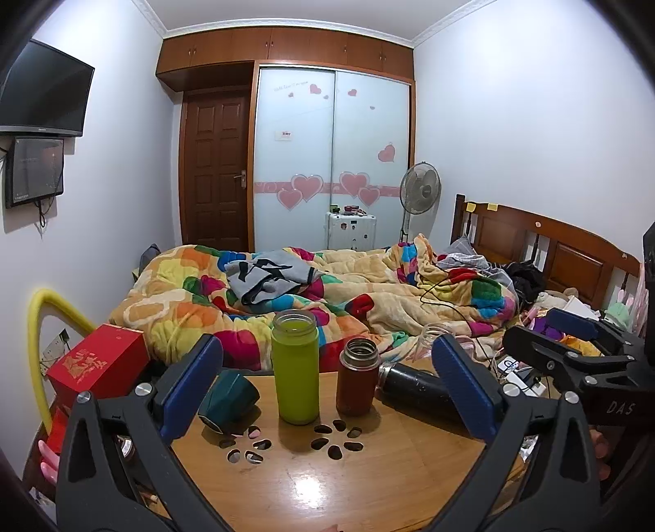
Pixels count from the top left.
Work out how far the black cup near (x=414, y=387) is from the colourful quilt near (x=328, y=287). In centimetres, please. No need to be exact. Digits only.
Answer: 60
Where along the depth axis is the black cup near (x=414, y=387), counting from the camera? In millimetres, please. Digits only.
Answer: 349
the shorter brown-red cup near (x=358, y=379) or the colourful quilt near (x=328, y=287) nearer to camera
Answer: shorter brown-red cup
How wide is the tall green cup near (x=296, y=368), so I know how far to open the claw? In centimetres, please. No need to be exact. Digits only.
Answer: 6
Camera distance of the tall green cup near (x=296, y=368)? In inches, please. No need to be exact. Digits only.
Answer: 12
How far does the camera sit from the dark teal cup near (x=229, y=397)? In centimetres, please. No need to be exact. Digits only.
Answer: 30
